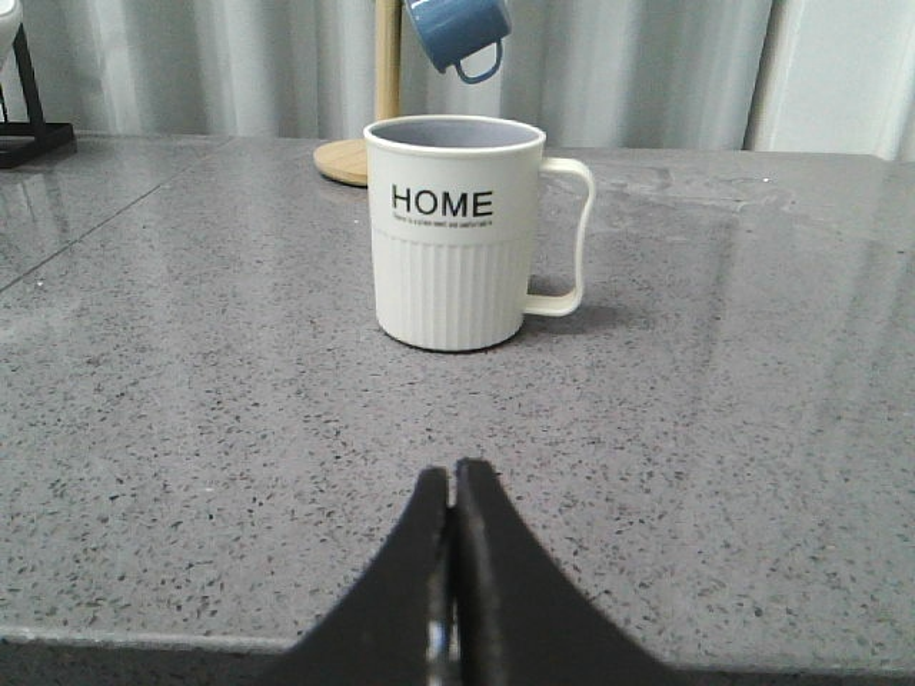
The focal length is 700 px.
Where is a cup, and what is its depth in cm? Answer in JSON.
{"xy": [458, 227], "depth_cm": 30.6}
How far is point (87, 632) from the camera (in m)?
0.192
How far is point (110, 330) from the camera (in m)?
0.344
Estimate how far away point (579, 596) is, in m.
0.076
